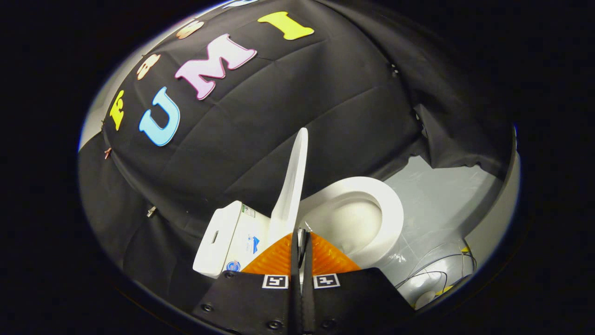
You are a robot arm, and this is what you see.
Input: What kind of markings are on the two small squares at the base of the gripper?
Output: Black and white blocky codes
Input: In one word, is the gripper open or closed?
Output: Closed
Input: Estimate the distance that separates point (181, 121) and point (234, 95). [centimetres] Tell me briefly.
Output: roughly 32.4 centimetres
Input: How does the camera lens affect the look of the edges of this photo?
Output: Fisheye curve with black edges
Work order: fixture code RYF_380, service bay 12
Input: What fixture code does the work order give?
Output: RYF_380
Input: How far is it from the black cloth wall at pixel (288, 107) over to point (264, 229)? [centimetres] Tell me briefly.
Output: About 57.5 centimetres.
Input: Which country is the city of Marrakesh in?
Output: Marrakesh is in Morocco.
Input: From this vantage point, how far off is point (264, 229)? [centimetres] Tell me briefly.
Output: Roughly 48.8 centimetres.
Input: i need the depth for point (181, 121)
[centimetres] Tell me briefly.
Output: Around 54.7 centimetres.
